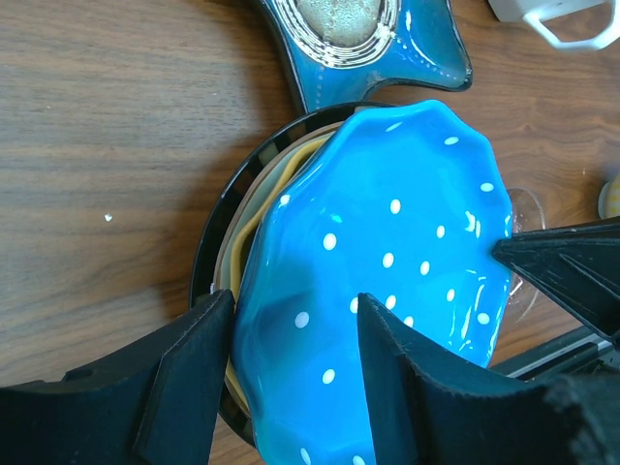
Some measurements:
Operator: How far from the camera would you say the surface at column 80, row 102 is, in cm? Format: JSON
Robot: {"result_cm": 19.2}
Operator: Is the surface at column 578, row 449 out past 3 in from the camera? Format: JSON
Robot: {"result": false}
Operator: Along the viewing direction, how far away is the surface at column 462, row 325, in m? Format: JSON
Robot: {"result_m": 0.233}
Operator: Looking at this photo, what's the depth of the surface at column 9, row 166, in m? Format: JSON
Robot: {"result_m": 0.181}
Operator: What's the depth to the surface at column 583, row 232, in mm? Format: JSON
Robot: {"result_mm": 219}
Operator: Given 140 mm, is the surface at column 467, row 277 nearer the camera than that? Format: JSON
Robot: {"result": false}
